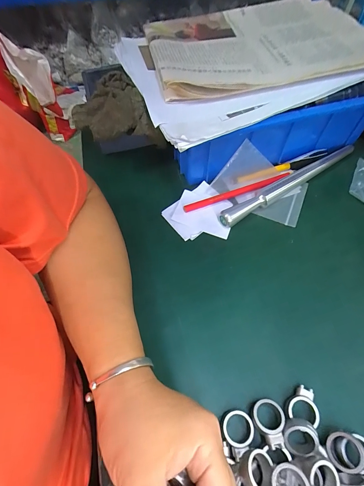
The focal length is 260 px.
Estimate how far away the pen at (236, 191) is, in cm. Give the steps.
Edge pixels: (183, 210), (288, 175)
True span across the view ≈ 14.5 cm
Span in pixels = sqrt((288 - 183)^2 + (210 - 175)^2) = 111 px
Distance from the camera = focal length * true span / span in pixels = 260 * 14.5 / 111 = 34.0 cm
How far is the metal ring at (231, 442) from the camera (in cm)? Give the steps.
Edge pixels: (228, 411), (247, 450)
True span across the view ≈ 3.6 cm
Span in pixels = sqrt((247 - 228)^2 + (450 - 411)^2) = 43 px
Distance from the camera = focal length * true span / span in pixels = 260 * 3.6 / 43 = 21.8 cm
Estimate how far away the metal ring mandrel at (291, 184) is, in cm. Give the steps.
Edge pixels: (220, 222), (354, 147)
True span across the view ≈ 20.3 cm
Span in pixels = sqrt((354 - 220)^2 + (222 - 147)^2) = 154 px
Distance from the camera = focal length * true span / span in pixels = 260 * 20.3 / 154 = 34.3 cm
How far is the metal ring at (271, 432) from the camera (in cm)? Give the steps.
Edge pixels: (264, 398), (281, 449)
True span across the view ≈ 4.5 cm
Span in pixels = sqrt((281 - 264)^2 + (449 - 398)^2) = 54 px
Distance from the camera = focal length * true span / span in pixels = 260 * 4.5 / 54 = 21.7 cm
